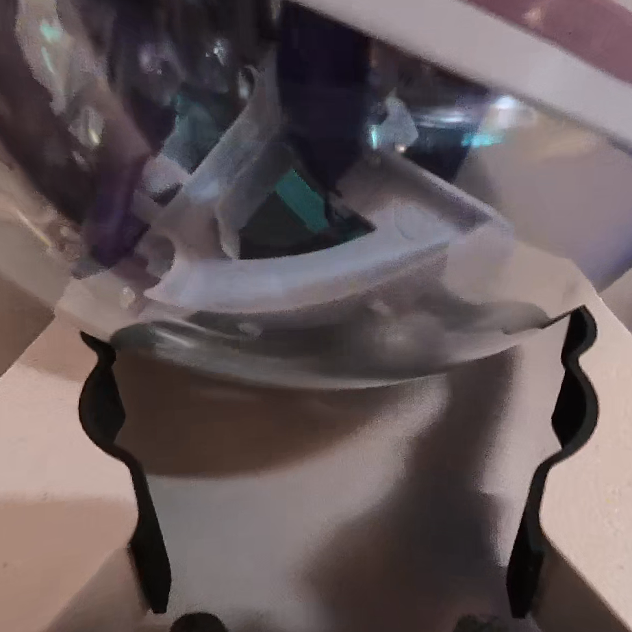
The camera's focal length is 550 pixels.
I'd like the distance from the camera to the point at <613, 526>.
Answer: About 6.8cm
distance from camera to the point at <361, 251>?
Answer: About 7.4cm
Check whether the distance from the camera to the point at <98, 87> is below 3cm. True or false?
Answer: False
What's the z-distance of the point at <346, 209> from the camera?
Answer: About 7.0cm
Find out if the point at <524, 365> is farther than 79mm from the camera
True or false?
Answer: True
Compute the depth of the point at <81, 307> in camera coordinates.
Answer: About 9.0cm
